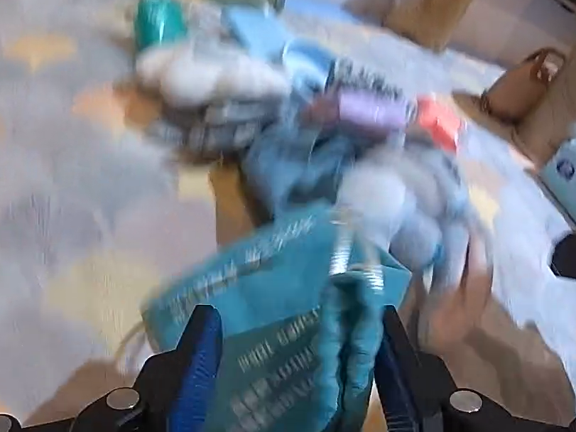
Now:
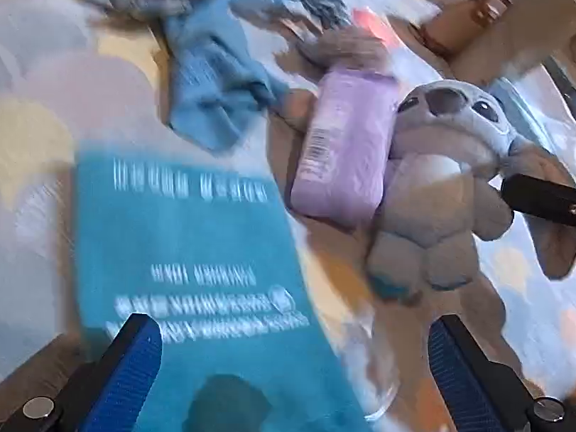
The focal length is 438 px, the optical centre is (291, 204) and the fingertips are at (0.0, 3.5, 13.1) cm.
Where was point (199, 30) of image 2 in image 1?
[272, 160]
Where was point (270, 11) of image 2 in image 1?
[337, 119]
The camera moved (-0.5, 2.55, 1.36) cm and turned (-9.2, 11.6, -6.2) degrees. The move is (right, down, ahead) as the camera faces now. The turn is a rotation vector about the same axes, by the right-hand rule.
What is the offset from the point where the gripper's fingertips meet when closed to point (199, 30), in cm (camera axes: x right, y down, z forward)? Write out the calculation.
Match in image 1: (272, 160)
Lens distortion: too large to triangulate
Estimated depth ≈ 20.7 cm
Right of the camera ≈ -4.7 cm
Down from the camera ≈ -8.9 cm
Offset = (right, down, depth) - fingertips = (-4.7, -8.9, 20.7) - (0.0, 3.5, 13.1) = (-4.7, -12.4, 7.6) cm
Would the fingertips close on that exact spot? no
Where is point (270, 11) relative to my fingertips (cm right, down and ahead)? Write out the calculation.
Match in image 1: (337, 119)
Lens distortion: too large to triangulate
Estimated depth ≈ 28.2 cm
Right of the camera ≈ -1.5 cm
Down from the camera ≈ -13.3 cm
Offset = (right, down, depth) - fingertips = (-1.5, -13.3, 28.2) - (0.0, 3.5, 13.1) = (-1.5, -16.8, 15.1) cm
Would the fingertips close on that exact spot? no
